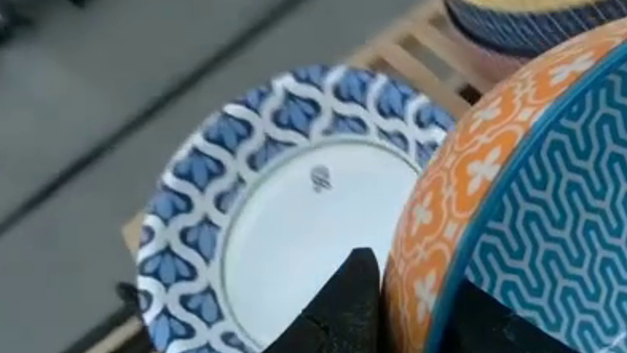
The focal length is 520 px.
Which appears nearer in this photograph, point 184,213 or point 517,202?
point 517,202

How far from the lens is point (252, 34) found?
1.945 metres

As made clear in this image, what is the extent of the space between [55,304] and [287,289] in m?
1.584

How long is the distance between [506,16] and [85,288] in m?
1.635

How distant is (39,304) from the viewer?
1648 millimetres

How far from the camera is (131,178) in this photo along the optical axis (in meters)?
1.785

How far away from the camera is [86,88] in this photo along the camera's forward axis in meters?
2.109

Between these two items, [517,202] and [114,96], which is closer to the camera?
[517,202]

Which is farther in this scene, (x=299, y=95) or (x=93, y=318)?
(x=93, y=318)

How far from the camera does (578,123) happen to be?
0.114 metres

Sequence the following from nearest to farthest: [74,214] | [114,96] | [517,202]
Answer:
[517,202]
[74,214]
[114,96]

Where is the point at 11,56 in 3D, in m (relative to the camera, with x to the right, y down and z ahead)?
(-1.354, -0.539, 2.403)

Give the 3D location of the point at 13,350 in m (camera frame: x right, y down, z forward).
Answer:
(-0.902, 0.525, 1.594)

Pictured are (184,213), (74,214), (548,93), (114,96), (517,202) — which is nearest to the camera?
(548,93)

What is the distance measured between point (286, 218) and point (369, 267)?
0.716ft

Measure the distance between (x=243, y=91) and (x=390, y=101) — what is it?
158.2 cm

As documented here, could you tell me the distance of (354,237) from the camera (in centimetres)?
28.9

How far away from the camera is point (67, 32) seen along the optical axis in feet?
7.712

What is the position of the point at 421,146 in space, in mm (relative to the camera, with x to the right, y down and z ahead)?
(57, -16, 268)

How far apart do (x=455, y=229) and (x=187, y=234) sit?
240 millimetres

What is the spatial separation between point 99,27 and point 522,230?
97.06 inches

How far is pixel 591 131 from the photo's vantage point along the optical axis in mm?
115

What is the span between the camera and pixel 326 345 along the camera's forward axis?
0.065 meters
